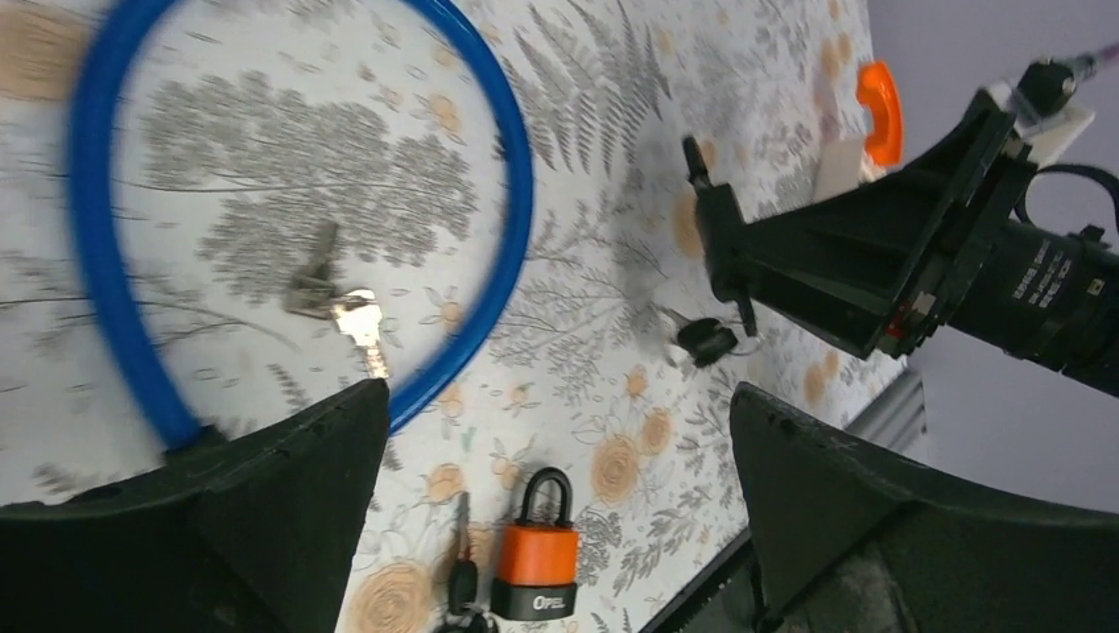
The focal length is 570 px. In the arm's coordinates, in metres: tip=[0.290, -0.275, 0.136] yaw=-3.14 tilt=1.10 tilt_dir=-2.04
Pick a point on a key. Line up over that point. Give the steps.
Key: pixel (355, 310)
Spot straight below the gripper: (365, 376)
Offset right in the image ≈ -0.005 m
Offset up in the image ≈ 0.028 m
Image right, in the arm's axes = (cos(yaw), sin(yaw)) = (cos(-3.14), sin(-3.14)) = (-1.000, -0.002)
Image up, in the arm's axes = (-sin(yaw), cos(yaw)) = (0.002, -1.000)
Move = offset right × image right + offset up × image up = -0.005 × (-1.000, -0.002) + 0.028 × (0.002, -1.000) = (0.005, -0.028) m
Target = tip + move = (0.290, -0.275) + (0.005, -0.028) = (0.295, -0.303) m
Length of the move = √(0.005² + (-0.028)²) = 0.028 m
Lined up already (within 0.02 m)? 0.028 ≥ 0.02, so no
